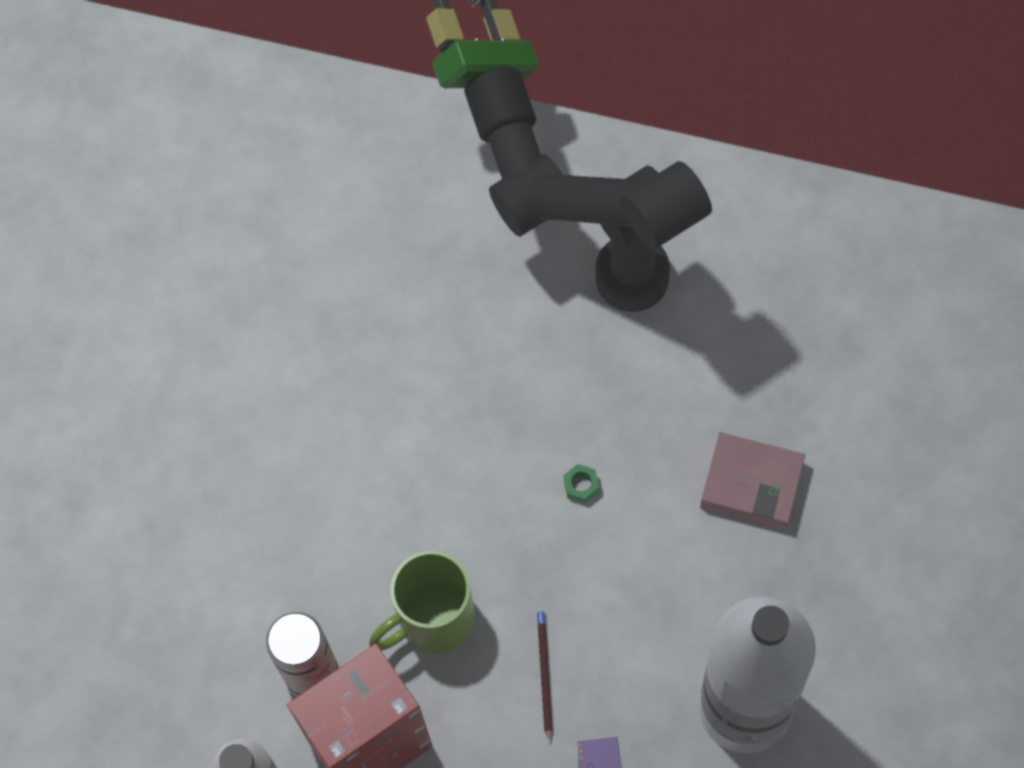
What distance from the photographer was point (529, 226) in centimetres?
209.2

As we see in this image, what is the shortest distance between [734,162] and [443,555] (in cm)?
54.8

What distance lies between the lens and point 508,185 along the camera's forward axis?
2.08 metres

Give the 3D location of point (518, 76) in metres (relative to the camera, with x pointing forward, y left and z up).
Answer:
(2.120, -0.006, 0.301)

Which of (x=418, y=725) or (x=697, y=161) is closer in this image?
(x=418, y=725)

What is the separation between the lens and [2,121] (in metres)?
2.31

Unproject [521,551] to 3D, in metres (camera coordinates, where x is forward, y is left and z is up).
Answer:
(2.115, -0.009, -0.164)

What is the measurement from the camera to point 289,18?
3383 millimetres

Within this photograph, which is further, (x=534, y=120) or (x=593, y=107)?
(x=593, y=107)

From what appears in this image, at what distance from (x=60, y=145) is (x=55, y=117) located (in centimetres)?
3.4

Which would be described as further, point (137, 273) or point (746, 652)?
point (137, 273)

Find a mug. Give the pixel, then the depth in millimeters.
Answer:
[429,604], 2094 millimeters

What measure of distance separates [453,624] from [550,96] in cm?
147.5

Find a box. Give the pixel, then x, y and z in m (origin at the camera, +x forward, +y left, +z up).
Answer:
[362, 716], at (1.882, 0.130, -0.289)

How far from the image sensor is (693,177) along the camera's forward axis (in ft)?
6.38

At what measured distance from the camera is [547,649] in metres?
2.07

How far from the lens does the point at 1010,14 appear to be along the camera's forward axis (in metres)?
3.34

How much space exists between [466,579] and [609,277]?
364mm

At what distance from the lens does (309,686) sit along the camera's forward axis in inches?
79.28
